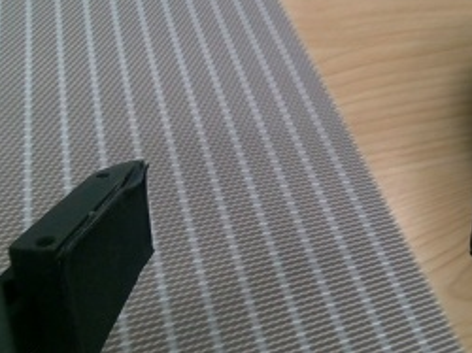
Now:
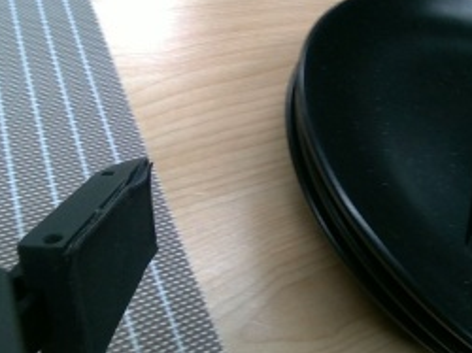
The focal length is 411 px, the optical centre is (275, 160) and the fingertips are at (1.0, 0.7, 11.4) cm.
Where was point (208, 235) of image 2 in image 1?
[407, 197]
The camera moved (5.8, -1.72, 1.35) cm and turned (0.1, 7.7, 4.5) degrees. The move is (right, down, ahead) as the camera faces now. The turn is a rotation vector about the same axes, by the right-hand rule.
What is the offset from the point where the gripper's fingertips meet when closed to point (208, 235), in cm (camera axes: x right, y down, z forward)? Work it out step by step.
Same point in image 1: (407, 197)
Lens distortion: small
Without the rotation = (407, 197) rotated by (-0.1, -7.7, -4.5) degrees = (351, 188)
Shift in x = 351 − 208 = 143 px
Pixels from centre = 351 − 275 = 76 px
Depth = (focal length × move right − pixels from centre × move ahead) / shift = (411 × 5.8 − 76 × 1.35) / 143 = (2383.8 − 102.6) / 143 = 2281.2 / 143 = 16.0 cm
Right of the camera = (x − centre x) × depth / focal length = (208 − 275) × 16.0 / 411 = -2.6 cm
Down from the camera = (y − centre y) × depth / focal length = (235 − 160) × 16.0 / 411 = 2.9 cm
Offset = (right, down, depth) − fingertips = (-2.6, 2.9, 16.0) − (1.0, 0.7, 11.4) = (-3.6, 2.2, 4.6) cm
Would closing now pinch that exact spot? no
